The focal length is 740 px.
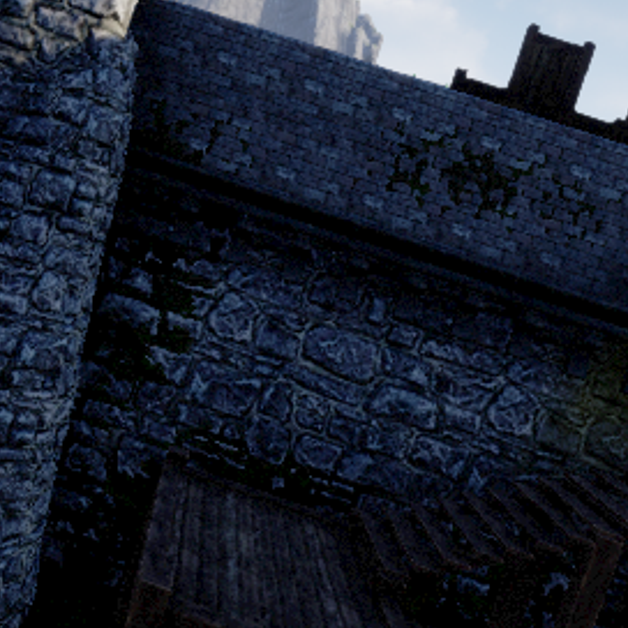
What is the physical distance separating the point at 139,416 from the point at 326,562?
166 inches

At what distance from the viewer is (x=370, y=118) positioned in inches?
477

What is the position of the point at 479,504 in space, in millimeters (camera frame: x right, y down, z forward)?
(2250, 2651, 11700)

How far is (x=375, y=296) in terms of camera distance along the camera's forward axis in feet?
43.0

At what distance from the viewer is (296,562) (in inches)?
399

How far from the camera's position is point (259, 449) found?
43.4ft

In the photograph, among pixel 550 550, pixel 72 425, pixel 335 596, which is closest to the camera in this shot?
pixel 335 596

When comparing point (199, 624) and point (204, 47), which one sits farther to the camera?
point (204, 47)

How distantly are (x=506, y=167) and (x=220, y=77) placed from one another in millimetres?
4881

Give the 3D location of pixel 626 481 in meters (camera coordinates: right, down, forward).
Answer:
(4.37, 2.31, 12.09)

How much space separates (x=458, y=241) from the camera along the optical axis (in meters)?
12.6

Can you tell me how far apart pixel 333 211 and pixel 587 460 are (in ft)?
20.0

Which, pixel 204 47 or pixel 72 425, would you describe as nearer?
pixel 204 47

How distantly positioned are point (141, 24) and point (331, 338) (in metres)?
6.20

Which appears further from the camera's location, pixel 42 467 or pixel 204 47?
pixel 204 47

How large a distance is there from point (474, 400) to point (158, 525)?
20.8 ft

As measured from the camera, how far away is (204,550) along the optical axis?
30.7 ft

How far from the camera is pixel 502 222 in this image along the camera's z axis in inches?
498

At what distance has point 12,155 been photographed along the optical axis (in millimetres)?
9731

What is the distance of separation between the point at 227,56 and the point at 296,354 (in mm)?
5191

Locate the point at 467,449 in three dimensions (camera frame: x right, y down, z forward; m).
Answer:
(2.48, 2.20, 13.68)

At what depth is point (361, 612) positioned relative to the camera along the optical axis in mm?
9524

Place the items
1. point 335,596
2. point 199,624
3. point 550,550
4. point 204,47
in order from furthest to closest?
point 204,47
point 550,550
point 335,596
point 199,624
